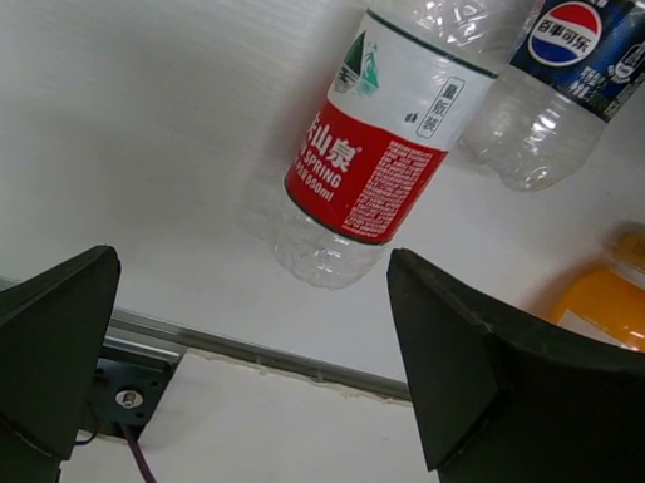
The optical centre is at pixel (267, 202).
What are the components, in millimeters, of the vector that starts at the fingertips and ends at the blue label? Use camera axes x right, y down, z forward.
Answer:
(138, -81, 49)
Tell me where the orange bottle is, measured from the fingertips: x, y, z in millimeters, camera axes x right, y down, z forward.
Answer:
(222, 46, 150)
